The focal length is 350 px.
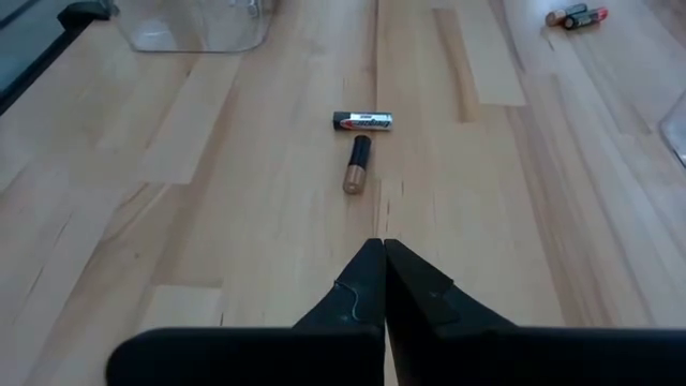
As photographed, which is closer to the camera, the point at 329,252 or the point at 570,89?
the point at 329,252

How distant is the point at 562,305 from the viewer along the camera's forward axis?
20.3 centimetres

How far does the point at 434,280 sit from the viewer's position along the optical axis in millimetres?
76

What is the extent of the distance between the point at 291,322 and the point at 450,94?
23.9 cm

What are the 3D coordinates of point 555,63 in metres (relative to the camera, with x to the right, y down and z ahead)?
(0.210, -0.131, 0.346)

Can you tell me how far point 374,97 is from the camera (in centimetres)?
31.8

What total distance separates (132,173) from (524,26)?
16.64 inches

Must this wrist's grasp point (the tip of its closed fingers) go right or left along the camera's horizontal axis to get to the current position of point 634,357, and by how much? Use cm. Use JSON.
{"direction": "right", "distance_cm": 1.9}

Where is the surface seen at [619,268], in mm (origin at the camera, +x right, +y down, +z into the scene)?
(171, 46, 216)

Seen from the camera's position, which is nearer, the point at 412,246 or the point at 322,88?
the point at 412,246

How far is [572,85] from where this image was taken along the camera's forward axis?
325 mm

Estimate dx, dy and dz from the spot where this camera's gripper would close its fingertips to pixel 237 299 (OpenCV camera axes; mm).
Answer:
(-75, 44, 98)

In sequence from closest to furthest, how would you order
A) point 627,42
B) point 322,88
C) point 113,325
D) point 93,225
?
point 113,325 < point 93,225 < point 322,88 < point 627,42

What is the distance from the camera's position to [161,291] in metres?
0.210

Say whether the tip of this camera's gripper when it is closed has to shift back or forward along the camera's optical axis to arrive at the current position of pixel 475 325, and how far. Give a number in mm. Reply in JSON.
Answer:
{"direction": "back", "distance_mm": 52}

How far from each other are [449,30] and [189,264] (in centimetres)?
35.3

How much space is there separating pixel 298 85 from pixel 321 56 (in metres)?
0.052

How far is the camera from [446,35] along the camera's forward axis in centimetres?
37.7

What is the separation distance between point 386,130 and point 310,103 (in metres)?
0.075

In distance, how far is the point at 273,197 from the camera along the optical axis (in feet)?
0.823

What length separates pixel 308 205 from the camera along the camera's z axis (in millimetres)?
247

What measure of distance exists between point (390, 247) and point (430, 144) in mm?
199

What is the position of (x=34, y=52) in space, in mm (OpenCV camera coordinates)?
(-332, -153, 369)

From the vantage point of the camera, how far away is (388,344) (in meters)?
0.188

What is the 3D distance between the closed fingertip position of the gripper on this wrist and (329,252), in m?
0.119

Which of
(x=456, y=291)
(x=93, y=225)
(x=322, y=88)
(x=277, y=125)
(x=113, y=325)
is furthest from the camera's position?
(x=322, y=88)
